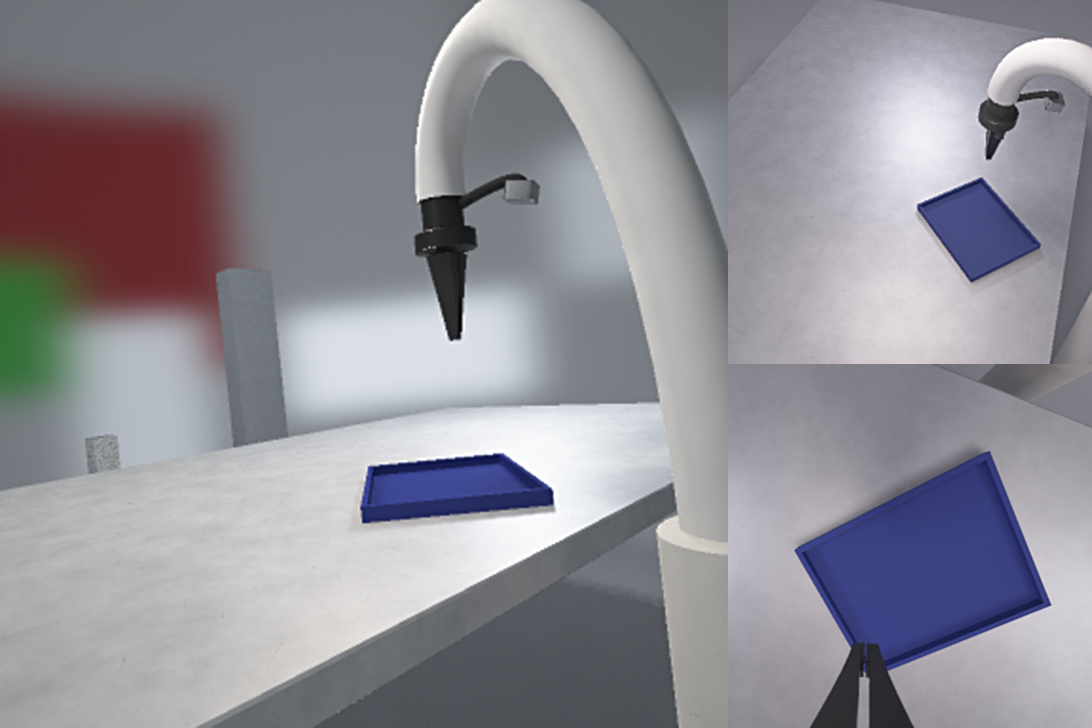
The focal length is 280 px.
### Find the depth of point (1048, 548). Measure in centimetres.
approximately 35.8 cm

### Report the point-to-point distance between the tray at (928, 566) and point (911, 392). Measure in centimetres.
approximately 19.2 cm

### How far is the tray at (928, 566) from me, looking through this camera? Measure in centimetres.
approximately 34.6 cm

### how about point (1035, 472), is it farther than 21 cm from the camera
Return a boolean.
true

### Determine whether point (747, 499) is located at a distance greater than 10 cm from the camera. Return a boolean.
true

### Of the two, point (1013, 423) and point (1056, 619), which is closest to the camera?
point (1013, 423)

